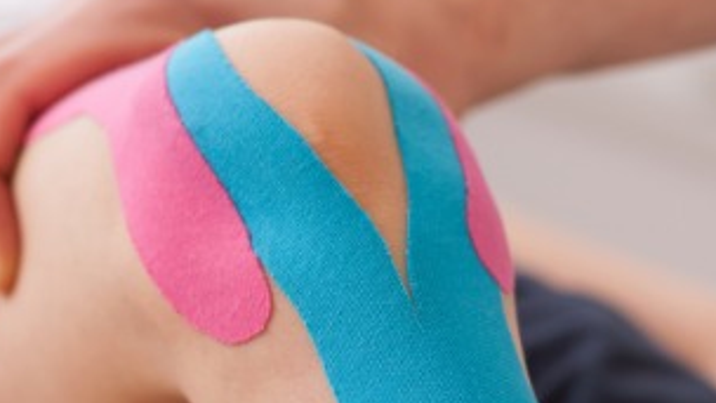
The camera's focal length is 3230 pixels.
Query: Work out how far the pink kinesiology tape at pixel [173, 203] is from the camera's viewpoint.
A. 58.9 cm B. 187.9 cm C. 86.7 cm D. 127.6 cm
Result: C.
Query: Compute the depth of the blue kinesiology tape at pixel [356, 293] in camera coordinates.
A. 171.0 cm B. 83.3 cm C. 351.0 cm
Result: B.
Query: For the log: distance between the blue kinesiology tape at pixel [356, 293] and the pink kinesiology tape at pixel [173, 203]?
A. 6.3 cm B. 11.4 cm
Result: A.
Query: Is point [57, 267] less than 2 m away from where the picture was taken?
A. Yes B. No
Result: A.
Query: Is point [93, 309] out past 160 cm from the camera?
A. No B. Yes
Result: A.
